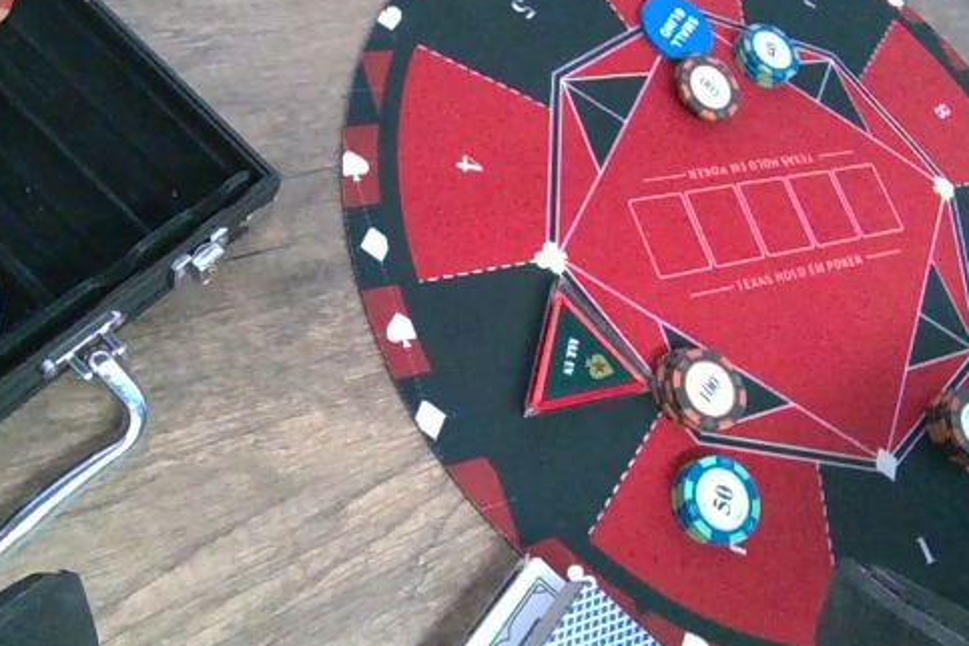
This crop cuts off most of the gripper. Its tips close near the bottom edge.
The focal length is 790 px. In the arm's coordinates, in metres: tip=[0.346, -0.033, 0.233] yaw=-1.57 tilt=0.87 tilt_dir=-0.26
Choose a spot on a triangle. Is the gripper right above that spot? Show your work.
Triangle: pixel (584, 368)
Spot straight below the gripper: (284, 642)
Error right in the picture: about 0.129 m
Error up in the picture: about 0.119 m
Picture right, in the arm's axes = (cos(yaw), sin(yaw)) = (cos(-1.57), sin(-1.57)) = (0.001, -1.000)
Picture up, in the arm's axes = (-sin(yaw), cos(yaw)) = (1.000, 0.001)
Move = error right * picture right + error up * picture up = 0.129 * (0.001, -1.000) + 0.119 * (1.000, 0.001) = (0.119, -0.129) m
New position = tip + move = (0.346, -0.033) + (0.119, -0.129) = (0.465, -0.162) m
Length of the move = sqrt(0.119^2 + (-0.129)^2) = 0.176 m
Lined up (within 0.02 m)? 0.176 >= 0.02, so no
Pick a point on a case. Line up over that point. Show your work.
Case: pixel (97, 183)
Spot straight below the gripper: (284, 642)
Error right in the picture: about -0.089 m
Error up in the picture: about 0.172 m
Picture right, in the arm's axes = (cos(yaw), sin(yaw)) = (cos(-1.57), sin(-1.57)) = (0.001, -1.000)
Picture up, in the arm's axes = (-sin(yaw), cos(yaw)) = (1.000, 0.001)
Move = error right * picture right + error up * picture up = -0.089 * (0.001, -1.000) + 0.172 * (1.000, 0.001) = (0.172, 0.089) m
New position = tip + move = (0.346, -0.033) + (0.172, 0.089) = (0.518, 0.056) m
Length of the move = sqrt(0.172^2 + 0.089^2) = 0.194 m
Lined up before moving (within 0.02 m)? 0.194 >= 0.02, so no
